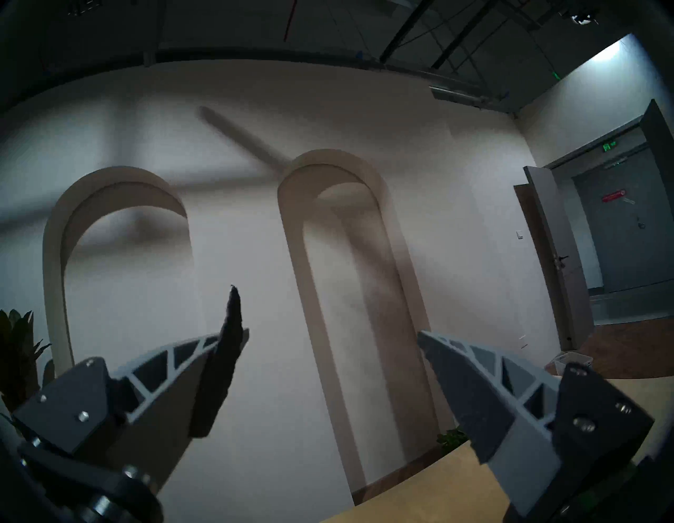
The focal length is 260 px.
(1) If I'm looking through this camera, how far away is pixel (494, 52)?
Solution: Roughly 321 cm
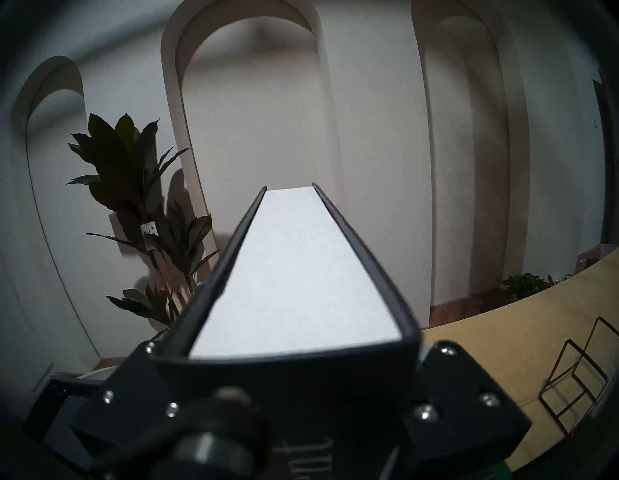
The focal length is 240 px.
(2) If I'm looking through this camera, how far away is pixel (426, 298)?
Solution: Roughly 147 cm
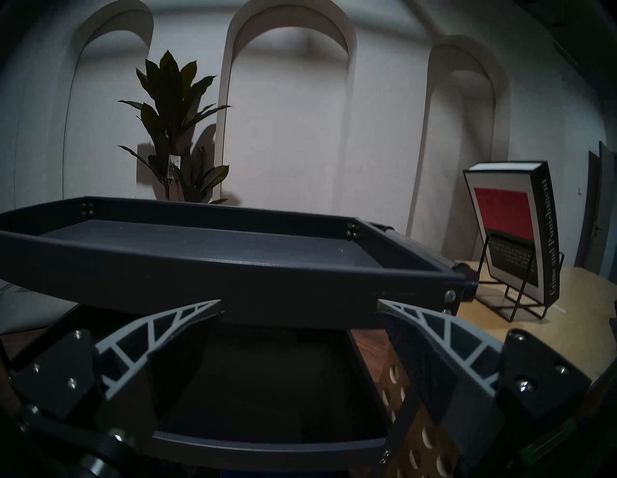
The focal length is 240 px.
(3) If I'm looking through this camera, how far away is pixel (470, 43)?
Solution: Roughly 138 cm
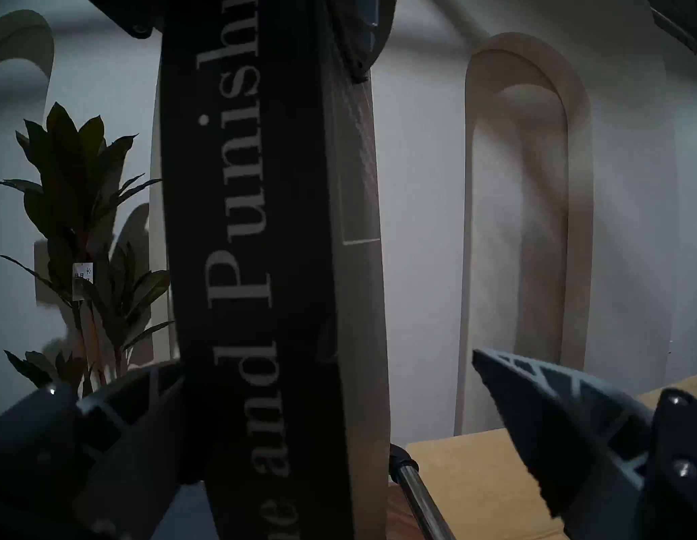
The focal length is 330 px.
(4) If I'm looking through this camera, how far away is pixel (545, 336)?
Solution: Roughly 179 cm
